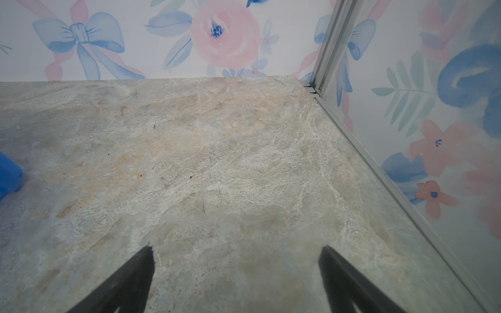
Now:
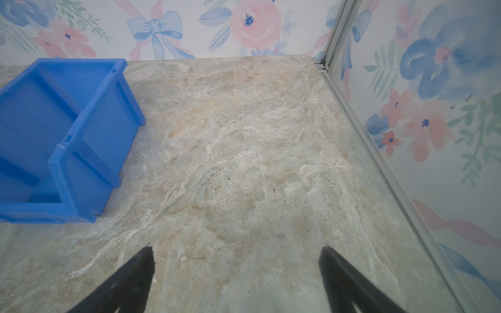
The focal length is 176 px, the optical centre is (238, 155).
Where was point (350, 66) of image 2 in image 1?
[349, 90]
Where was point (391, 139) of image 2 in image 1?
[435, 194]
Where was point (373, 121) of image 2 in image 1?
[395, 163]
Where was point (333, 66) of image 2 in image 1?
[325, 90]
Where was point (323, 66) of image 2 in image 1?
[314, 89]
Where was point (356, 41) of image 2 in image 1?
[355, 58]
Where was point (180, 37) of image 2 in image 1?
[121, 50]
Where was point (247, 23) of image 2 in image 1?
[215, 35]
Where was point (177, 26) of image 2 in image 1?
[114, 35]
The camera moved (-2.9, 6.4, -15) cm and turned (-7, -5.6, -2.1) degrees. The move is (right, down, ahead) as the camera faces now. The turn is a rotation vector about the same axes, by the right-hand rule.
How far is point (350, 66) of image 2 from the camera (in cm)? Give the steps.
Same point in image 1: (349, 90)
Lens distortion: small, but non-square pixels can throw off triangulation
Estimated depth ~ 48.5 cm
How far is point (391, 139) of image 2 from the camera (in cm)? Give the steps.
Same point in image 1: (435, 194)
Lens distortion: small
Without the rotation = (435, 194) rotated by (7, 5.6, 2.1) degrees = (472, 184)
Shift in x = 472 - 391 = 81 px
Pixels from centre = 472 - 238 = 234 px
Depth = (focal length * move right - pixels from centre * move ahead) / shift = (176 * (-2.9) - 234 * (-15)) / 81 = (-510.4 - (-3510)) / 81 = 2999.6 / 81 = 37.0 cm
